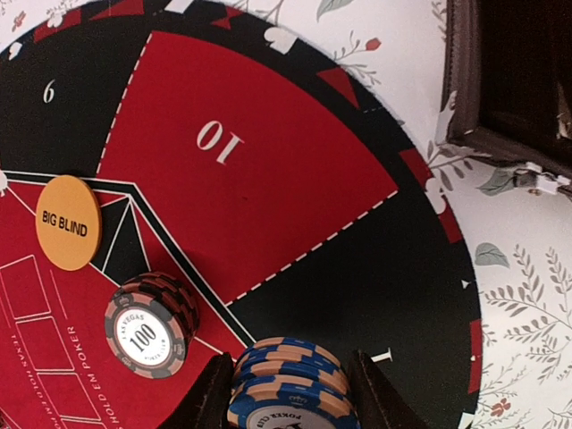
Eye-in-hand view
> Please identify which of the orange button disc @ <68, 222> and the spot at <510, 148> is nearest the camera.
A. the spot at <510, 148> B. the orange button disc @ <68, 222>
A
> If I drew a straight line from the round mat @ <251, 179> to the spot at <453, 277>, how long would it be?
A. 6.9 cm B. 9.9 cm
B
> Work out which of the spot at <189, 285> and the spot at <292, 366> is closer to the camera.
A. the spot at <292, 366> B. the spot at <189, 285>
A
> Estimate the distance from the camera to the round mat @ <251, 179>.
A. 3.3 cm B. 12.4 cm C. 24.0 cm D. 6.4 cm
B
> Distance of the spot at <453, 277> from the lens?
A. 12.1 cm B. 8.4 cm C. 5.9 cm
A
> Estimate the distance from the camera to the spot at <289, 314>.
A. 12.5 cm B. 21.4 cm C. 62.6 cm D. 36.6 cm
A
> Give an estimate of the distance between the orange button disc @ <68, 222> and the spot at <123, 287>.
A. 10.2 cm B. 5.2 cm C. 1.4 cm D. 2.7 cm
B
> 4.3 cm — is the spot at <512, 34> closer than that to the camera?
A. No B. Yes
A
